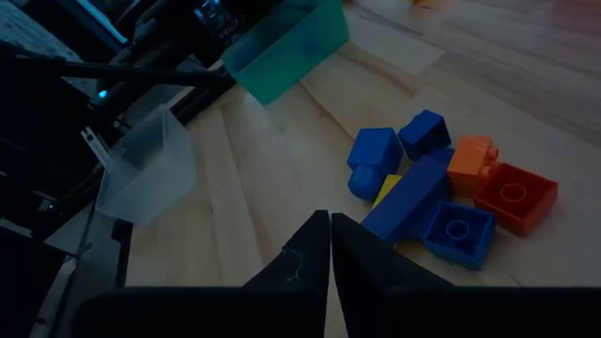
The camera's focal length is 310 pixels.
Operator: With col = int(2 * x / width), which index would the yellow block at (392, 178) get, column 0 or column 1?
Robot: column 1
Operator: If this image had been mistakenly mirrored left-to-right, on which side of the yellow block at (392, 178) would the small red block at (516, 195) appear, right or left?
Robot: left
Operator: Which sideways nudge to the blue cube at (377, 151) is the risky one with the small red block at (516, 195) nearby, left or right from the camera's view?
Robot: right
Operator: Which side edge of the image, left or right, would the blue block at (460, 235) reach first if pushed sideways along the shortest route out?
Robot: right
